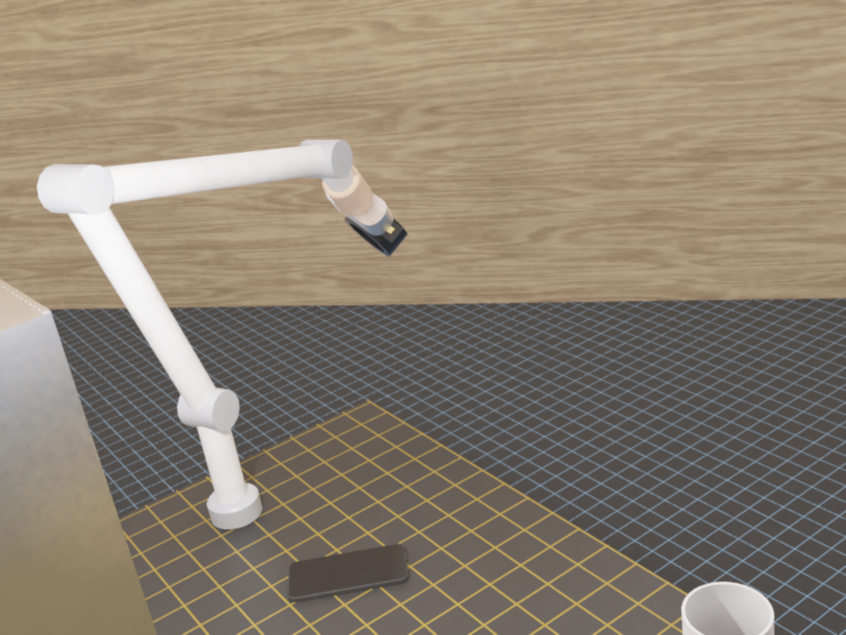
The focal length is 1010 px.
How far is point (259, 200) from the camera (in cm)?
370.5
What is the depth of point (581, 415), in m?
2.852
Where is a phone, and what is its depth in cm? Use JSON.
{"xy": [347, 573], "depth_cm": 128.5}
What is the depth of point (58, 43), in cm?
364.5
